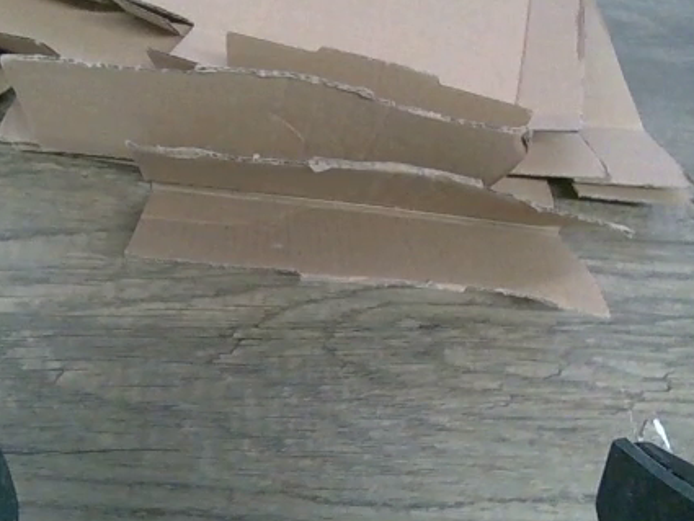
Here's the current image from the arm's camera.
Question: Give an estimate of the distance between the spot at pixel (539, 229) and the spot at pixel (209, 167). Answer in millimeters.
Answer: around 137 millimeters

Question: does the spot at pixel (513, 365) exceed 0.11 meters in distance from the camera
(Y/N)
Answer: Y

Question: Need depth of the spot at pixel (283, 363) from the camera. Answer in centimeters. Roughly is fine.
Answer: around 23 centimeters

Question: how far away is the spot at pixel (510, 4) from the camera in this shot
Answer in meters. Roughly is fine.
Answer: around 0.36 meters

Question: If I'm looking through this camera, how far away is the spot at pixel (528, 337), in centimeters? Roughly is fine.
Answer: around 26 centimeters

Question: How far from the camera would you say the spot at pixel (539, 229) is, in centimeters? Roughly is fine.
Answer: around 27 centimeters

